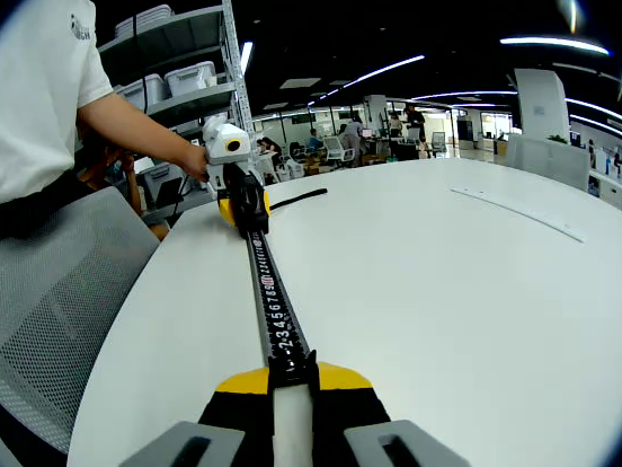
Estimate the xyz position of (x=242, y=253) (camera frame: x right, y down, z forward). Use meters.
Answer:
(-0.086, 0.024, 0.293)

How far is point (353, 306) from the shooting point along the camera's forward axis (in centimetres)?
17.1

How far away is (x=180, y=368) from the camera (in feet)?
0.416

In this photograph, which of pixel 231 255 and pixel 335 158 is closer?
pixel 231 255

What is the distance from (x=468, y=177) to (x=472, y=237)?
0.407m

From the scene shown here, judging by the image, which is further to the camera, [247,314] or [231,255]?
[231,255]

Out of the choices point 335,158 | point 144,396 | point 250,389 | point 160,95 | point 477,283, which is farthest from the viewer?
point 335,158

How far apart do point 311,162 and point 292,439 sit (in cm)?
541.6

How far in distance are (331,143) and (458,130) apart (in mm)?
3842

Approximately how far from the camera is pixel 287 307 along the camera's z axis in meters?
0.165

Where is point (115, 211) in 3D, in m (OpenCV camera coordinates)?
(-0.351, -0.049, 0.325)

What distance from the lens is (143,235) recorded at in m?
0.382

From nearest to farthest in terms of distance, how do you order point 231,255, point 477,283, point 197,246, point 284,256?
point 477,283, point 284,256, point 231,255, point 197,246

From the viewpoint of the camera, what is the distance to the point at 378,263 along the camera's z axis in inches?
8.69

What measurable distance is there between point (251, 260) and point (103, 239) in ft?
0.844

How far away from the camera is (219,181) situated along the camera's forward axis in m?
0.385

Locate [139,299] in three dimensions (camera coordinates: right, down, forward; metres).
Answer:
(-0.198, 0.073, 0.216)

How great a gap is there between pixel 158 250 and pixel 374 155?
4841mm

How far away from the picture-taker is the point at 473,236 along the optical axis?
0.785 feet

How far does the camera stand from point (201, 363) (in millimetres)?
132

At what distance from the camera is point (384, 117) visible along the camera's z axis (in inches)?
213.31

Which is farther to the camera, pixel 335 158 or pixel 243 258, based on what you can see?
pixel 335 158

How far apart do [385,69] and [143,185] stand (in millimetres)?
5226
